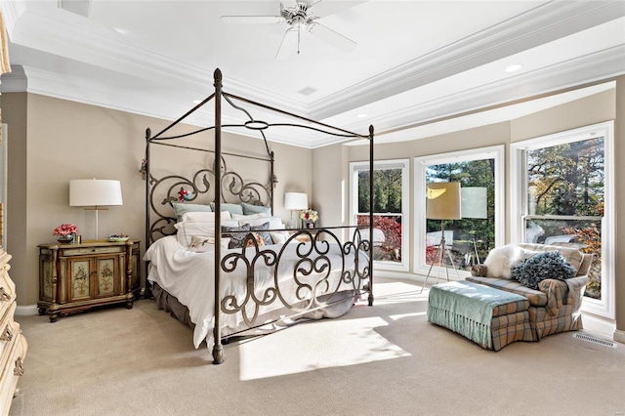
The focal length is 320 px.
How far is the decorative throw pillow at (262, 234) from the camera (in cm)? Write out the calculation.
Opposite edges: (265, 222), (269, 245)
Real span ≈ 29.9 cm
Span in the image = √((269 - 265)² + (245 - 222)²) = 23 px
Depth = focal length × real span / span in the image = 320 × 29.9 / 23 = 416.0 cm
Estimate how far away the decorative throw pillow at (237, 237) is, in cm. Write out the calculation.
Opposite edges: (221, 229), (250, 229)
Real span ≈ 33.2 cm
Span in the image = 250 - 221 = 29 px
Depth = focal length × real span / span in the image = 320 × 33.2 / 29 = 366.3 cm
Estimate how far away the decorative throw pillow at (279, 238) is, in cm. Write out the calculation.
Opposite edges: (271, 235), (292, 234)
Real span ≈ 27.8 cm
Span in the image = √((292 - 271)² + (235 - 234)²) = 21 px
Depth = focal length × real span / span in the image = 320 × 27.8 / 21 = 423.6 cm
